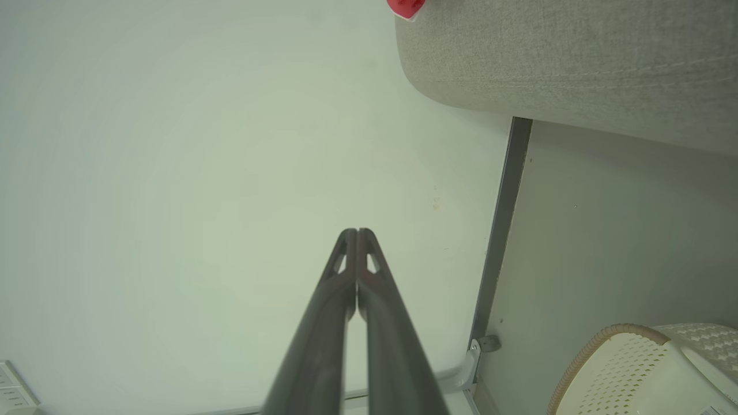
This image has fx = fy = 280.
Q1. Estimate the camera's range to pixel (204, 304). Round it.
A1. I'd say 70 centimetres.

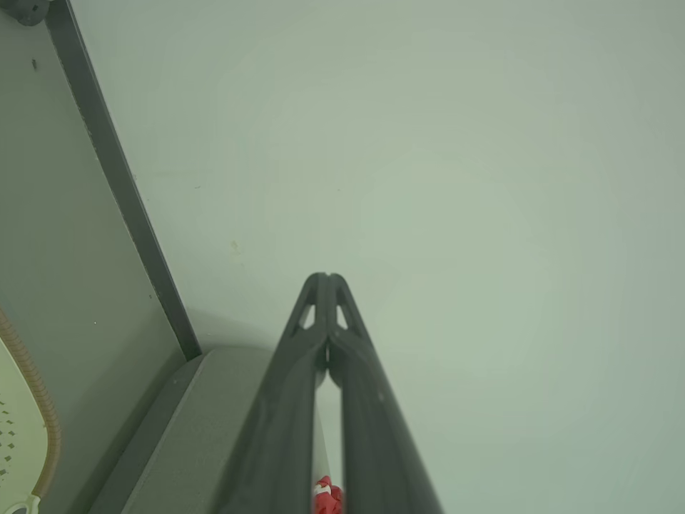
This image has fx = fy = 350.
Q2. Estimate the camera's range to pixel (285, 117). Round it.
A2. I'd say 58 centimetres.

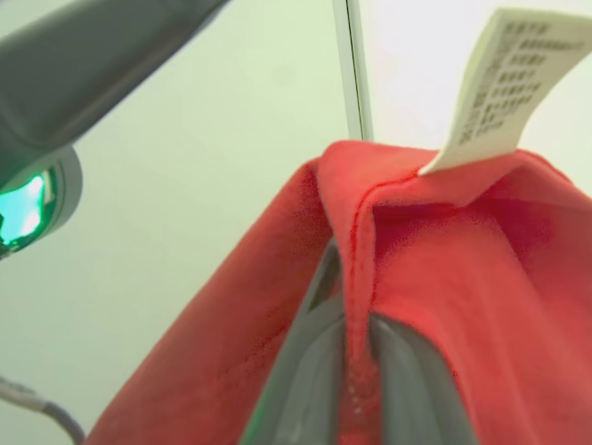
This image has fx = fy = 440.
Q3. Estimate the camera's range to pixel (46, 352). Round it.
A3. I'd say 64 centimetres.

